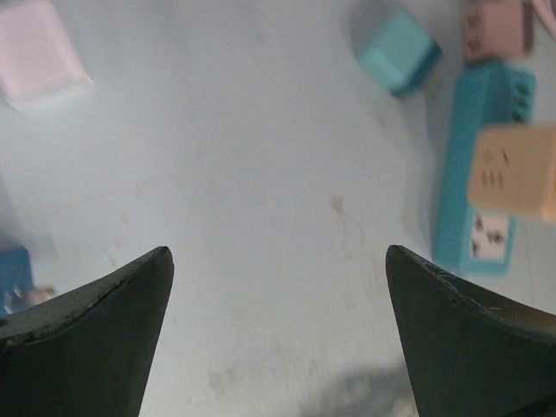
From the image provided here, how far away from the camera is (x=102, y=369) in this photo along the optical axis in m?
0.092

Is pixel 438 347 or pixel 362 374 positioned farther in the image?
pixel 362 374

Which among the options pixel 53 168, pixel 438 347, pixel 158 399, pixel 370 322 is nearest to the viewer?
pixel 438 347

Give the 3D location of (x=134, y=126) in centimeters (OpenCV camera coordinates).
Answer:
(-9.0, -5.1, 23.4)

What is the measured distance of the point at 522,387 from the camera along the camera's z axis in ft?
0.212

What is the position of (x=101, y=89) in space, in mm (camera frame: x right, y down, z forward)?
(-107, -72, 227)

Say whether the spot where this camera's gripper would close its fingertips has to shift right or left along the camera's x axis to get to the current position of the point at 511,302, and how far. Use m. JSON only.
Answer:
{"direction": "right", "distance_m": 0.056}

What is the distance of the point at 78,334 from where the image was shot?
0.081m

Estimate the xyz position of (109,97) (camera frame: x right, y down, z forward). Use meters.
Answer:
(-0.103, -0.068, 0.229)

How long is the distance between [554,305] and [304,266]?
256 mm

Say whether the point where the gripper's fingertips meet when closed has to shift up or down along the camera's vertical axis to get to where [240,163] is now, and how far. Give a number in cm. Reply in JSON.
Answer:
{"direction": "up", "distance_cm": 4.8}

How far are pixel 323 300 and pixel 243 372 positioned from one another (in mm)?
77

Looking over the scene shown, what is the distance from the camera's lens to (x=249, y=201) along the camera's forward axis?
25.7 centimetres

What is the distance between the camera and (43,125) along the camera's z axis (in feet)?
0.724

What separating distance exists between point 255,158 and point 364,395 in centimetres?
20.6

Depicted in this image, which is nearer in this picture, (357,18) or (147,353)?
(147,353)

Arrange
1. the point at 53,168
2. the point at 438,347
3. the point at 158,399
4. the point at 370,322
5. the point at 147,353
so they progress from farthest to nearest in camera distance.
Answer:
the point at 370,322 > the point at 158,399 > the point at 53,168 > the point at 147,353 > the point at 438,347

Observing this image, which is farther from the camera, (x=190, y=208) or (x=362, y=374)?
(x=362, y=374)

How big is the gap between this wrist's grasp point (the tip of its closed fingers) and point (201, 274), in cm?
11.9

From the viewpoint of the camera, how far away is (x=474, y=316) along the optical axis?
80 mm

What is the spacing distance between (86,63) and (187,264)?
0.451 feet

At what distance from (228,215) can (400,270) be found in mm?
147

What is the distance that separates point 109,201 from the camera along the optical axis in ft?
0.766

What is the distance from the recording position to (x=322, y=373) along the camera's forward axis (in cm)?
28.4

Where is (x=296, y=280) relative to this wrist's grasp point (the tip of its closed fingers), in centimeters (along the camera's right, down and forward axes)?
(1.3, 3.4, 12.2)

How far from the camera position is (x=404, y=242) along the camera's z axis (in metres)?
0.293

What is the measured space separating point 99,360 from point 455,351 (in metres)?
0.086
